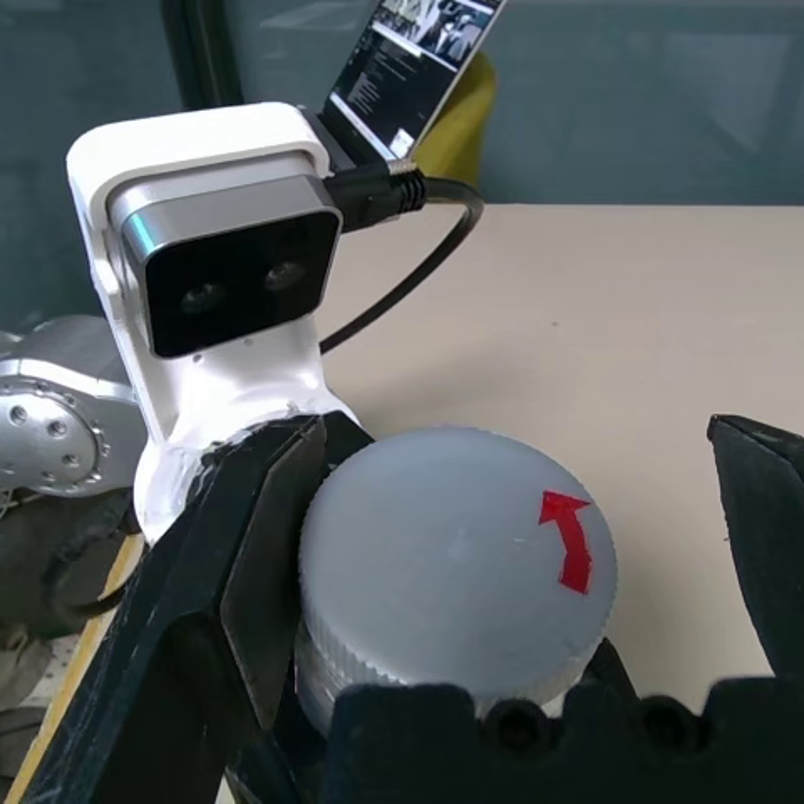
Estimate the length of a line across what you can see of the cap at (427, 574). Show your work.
Real size ≈ 5.0 cm
Endpoints: (300, 587), (615, 556)
Size in pixels = √((615 − 300)² + (587 − 556)²) = 317 px
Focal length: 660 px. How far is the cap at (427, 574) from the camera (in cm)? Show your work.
Distance from the camera = focal length × real size ÷ size in pixels = 660 × 5.0 ÷ 317 = 10.4 cm
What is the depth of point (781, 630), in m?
0.096
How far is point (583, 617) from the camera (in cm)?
10.0
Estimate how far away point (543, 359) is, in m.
0.426
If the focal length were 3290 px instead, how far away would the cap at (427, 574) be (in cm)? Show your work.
Distance from the camera = focal length × real size ÷ size in pixels = 3290 × 5.0 ÷ 317 = 51.9 cm
